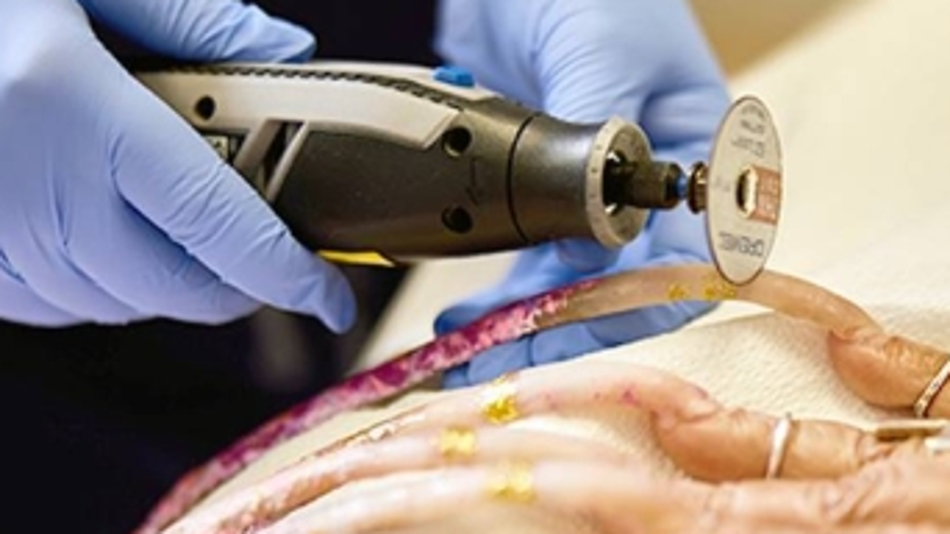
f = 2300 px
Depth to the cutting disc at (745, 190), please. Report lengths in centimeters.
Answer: roughly 47.5 cm
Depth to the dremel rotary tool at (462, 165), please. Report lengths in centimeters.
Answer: roughly 47.4 cm
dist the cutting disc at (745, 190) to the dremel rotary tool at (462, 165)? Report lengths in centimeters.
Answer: roughly 5.9 cm
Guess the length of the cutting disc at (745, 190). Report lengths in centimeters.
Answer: roughly 3.8 cm
